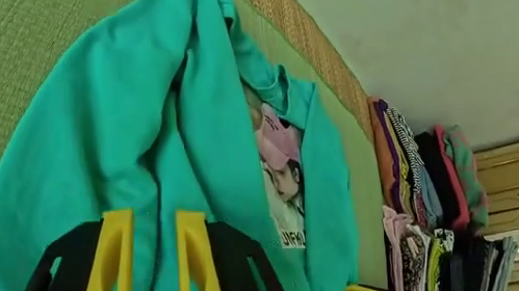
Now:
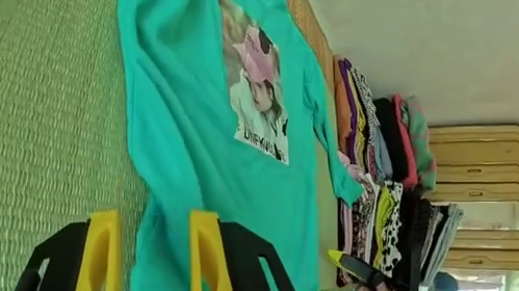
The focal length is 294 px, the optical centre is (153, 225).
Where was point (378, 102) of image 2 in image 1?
[419, 138]
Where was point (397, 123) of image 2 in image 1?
[442, 157]
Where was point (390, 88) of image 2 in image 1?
[430, 121]
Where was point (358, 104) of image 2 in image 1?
[398, 148]
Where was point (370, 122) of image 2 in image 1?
[413, 165]
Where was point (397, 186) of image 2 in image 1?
[448, 234]
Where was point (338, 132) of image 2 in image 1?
[381, 184]
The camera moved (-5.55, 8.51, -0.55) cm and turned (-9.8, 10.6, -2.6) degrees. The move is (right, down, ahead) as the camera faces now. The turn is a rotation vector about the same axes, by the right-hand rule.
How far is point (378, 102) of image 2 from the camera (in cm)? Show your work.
Match in image 1: (419, 138)
Lens distortion: too large to triangulate
Depth ≈ 120.7 cm
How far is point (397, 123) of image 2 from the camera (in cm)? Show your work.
Match in image 1: (442, 157)
Lens distortion: too large to triangulate
Depth ≈ 114.1 cm
